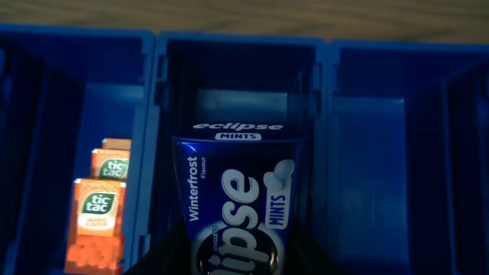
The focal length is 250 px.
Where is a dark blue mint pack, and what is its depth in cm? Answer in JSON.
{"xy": [237, 157], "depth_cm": 6.7}
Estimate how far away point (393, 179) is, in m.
0.209
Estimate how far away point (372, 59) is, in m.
0.155
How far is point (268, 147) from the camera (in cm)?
6.7
